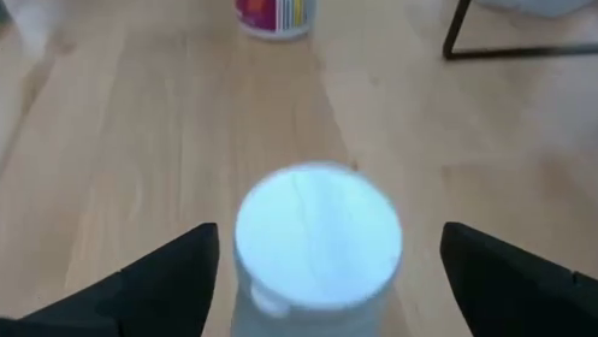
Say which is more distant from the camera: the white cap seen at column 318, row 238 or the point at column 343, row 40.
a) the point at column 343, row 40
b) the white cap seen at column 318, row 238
a) the point at column 343, row 40
